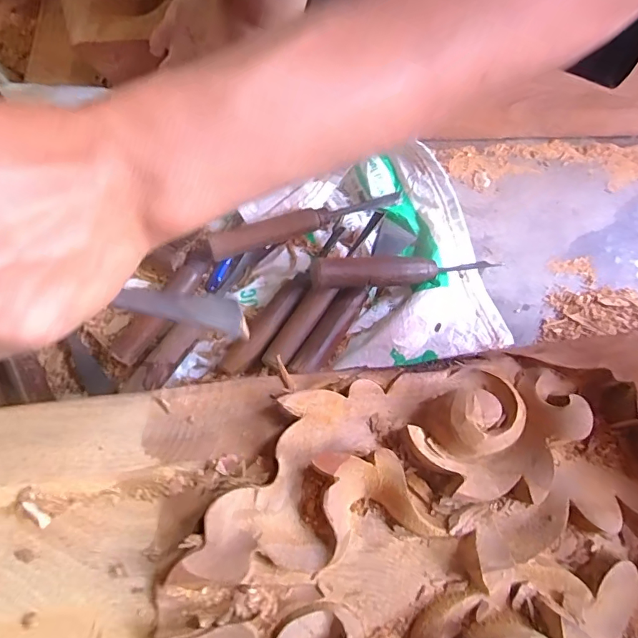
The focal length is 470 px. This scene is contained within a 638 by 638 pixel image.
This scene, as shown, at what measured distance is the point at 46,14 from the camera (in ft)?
1.618

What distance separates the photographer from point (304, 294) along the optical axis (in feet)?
1.557

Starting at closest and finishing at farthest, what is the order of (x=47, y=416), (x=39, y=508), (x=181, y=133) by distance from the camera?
1. (x=181, y=133)
2. (x=39, y=508)
3. (x=47, y=416)

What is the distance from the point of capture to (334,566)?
0.263 metres

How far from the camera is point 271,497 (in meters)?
0.272

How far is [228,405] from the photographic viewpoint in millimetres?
318

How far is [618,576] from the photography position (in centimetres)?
26.4

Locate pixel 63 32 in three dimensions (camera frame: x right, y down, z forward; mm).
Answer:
(-268, -300, 489)

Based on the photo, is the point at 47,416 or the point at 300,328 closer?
the point at 47,416

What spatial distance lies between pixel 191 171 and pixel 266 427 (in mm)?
185

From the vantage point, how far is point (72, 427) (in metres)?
0.309

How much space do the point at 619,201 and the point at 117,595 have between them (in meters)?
0.604

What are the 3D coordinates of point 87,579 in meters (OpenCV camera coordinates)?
(-0.130, 0.146, 0.263)

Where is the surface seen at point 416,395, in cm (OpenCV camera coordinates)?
(6.5, 5.1, 31.1)

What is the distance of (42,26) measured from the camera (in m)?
0.491

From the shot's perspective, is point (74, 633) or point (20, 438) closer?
point (74, 633)

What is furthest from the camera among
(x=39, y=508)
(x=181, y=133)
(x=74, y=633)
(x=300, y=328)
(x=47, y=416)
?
(x=300, y=328)

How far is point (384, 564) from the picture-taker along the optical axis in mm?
270

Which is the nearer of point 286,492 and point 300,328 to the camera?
point 286,492

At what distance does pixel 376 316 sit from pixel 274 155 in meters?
0.312

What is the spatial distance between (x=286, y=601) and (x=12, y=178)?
243mm

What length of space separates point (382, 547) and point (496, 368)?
5.34 inches

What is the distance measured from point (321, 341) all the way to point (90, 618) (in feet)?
0.886
